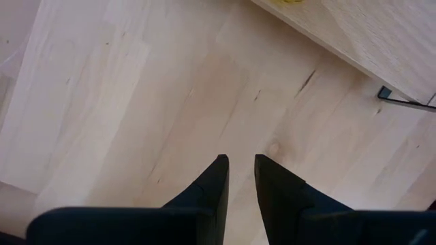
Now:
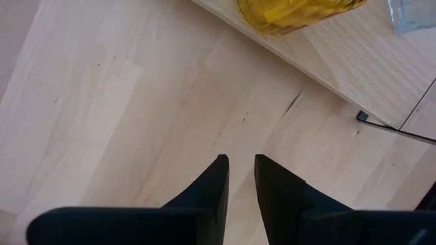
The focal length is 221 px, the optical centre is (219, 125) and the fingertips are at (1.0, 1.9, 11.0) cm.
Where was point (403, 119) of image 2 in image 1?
[432, 93]
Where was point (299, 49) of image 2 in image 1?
[316, 18]
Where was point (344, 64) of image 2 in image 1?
[365, 33]
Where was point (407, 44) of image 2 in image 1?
out of view
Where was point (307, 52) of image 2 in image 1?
[325, 22]
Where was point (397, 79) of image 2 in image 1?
[427, 48]
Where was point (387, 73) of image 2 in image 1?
[415, 42]
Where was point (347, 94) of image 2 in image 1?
[368, 67]
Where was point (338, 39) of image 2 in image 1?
[359, 6]
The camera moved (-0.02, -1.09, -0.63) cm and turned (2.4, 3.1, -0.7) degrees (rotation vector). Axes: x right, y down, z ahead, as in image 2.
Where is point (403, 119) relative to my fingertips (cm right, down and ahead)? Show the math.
In image 1: (432, 93)
Lens distortion: small
With the camera's turn undone = (432, 93) rotated by (-2.4, -3.1, 0.7) degrees = (409, 106)
Parallax in y = 106 - 119 = -13 px
Pixels from centre = 106 - 125 = -19 px
Depth = (focal length * move down - pixels from centre * move ahead) / parallax = (221 * (-1.09) - (-19) * (-0.63)) / (-13) = (-240.89 - 11.97) / (-13) = -252.86 / (-13) = 19.5 cm
Right of the camera ~ 16.4 cm
Down from the camera ~ -0.5 cm
From the fingertips = (right, down, depth) - fingertips = (16.4, -0.5, 19.5) - (1.0, 1.9, 11.0) = (15.4, -2.4, 8.5) cm
Would closing now pinch that exact spot? no
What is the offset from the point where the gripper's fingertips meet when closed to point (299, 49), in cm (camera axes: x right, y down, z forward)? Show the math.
In image 1: (316, 18)
Lens distortion: small
With the camera's turn undone = (316, 18) rotated by (-2.4, -3.1, 0.7) degrees = (302, 32)
Parallax in y = 32 - 49 = -17 px
Pixels from centre = 32 - 125 = -93 px
Depth = (focal length * move down - pixels from centre * move ahead) / parallax = (221 * (-1.09) - (-93) * (-0.63)) / (-17) = (-240.89 - 58.59) / (-17) = -299.48 / (-17) = 17.6 cm
Right of the camera = (x - centre x) * depth / focal length = (299 - 219) * 17.6 / 221 = 6.4 cm
Down from the camera = (y - centre y) * depth / focal length = (49 - 125) * 17.6 / 221 = -6.1 cm
From the fingertips = (right, down, depth) - fingertips = (6.4, -6.1, 17.6) - (1.0, 1.9, 11.0) = (5.4, -8.0, 6.6) cm
Would closing now pinch that exact spot? no
